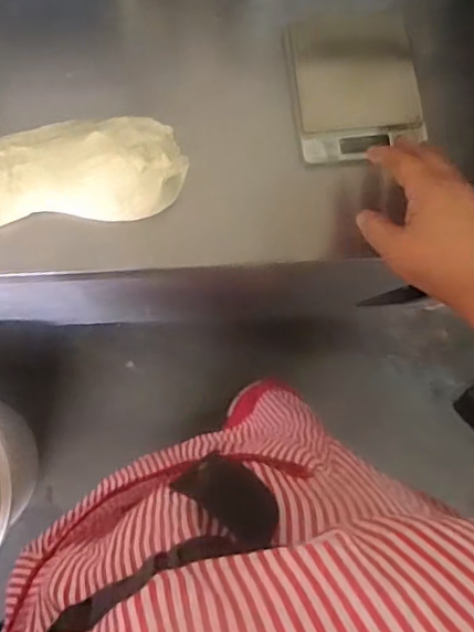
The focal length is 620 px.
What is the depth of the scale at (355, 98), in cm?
51.9
